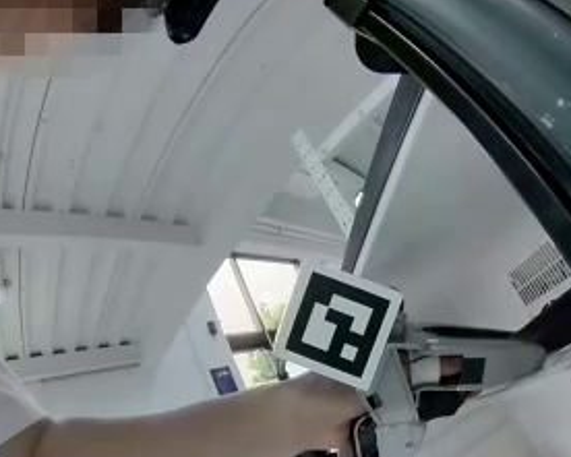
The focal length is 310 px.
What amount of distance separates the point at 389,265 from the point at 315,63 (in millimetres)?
1838

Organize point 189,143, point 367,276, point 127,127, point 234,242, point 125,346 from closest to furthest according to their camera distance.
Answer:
1. point 367,276
2. point 127,127
3. point 189,143
4. point 234,242
5. point 125,346

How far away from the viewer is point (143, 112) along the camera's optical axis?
1.748 meters

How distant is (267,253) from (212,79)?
414.5 centimetres

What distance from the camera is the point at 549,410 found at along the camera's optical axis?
0.262 meters

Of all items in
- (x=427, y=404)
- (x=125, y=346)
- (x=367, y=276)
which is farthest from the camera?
(x=125, y=346)

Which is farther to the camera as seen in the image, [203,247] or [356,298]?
[203,247]

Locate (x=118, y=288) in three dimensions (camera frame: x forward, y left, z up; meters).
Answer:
(2.670, 1.425, -0.432)

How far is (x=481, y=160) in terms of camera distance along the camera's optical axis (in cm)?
18.7

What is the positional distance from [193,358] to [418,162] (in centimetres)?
403.4

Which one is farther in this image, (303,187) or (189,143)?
(303,187)

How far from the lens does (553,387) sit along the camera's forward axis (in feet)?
0.853

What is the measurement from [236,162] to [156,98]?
65.8 cm

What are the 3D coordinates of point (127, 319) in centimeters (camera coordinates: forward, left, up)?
(301.3, 157.2, -78.8)

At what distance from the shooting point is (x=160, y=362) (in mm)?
3345

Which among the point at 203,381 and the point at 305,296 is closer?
the point at 305,296

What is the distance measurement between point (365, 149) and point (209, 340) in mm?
3608

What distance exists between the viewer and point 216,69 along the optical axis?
1.714 metres

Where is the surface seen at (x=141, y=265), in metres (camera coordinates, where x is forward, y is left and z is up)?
(2.597, 1.163, -0.251)

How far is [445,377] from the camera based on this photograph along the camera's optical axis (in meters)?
0.175

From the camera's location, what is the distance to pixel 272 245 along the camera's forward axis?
5719mm

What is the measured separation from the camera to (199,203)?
2365mm

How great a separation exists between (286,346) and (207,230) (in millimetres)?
2389
